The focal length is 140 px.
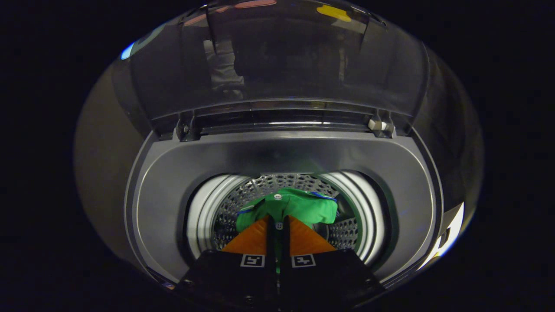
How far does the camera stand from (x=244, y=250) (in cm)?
7.7

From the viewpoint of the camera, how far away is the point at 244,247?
8.2cm
